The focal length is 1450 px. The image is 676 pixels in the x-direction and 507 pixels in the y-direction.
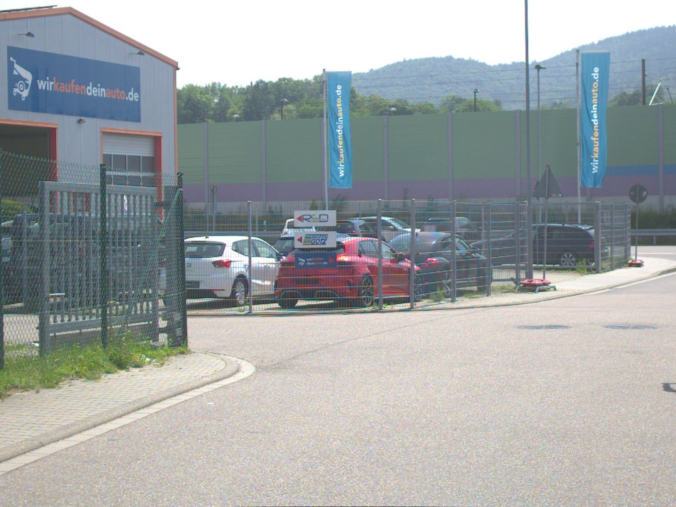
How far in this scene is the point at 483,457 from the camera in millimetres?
9503

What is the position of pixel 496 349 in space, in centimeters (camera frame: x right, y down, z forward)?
(191, 115, 1747)

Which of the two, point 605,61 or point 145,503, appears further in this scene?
point 605,61

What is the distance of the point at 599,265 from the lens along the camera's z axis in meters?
43.8

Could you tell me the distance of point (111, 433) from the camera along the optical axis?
10362 mm

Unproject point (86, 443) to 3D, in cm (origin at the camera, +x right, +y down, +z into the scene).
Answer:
(-170, 128, 980)

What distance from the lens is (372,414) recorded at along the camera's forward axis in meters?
11.5

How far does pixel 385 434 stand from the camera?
10.4 meters

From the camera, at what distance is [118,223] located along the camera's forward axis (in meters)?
15.2

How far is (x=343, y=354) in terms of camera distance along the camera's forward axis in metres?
16.9

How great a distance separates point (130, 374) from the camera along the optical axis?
13.9 metres

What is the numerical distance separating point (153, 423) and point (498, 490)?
11.3ft

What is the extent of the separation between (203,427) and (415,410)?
198 centimetres

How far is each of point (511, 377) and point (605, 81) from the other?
4204cm

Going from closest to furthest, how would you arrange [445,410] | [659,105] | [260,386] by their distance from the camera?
1. [445,410]
2. [260,386]
3. [659,105]

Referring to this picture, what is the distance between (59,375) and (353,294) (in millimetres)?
14884

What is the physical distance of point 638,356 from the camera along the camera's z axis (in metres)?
16.7

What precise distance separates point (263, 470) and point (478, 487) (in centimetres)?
137

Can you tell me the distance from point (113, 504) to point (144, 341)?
8.00 metres

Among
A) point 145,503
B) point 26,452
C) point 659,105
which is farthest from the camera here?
point 659,105

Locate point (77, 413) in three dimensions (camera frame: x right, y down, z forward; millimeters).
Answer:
(-2000, 1221, 11128)

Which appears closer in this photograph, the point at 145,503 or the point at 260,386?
the point at 145,503

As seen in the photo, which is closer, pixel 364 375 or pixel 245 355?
pixel 364 375
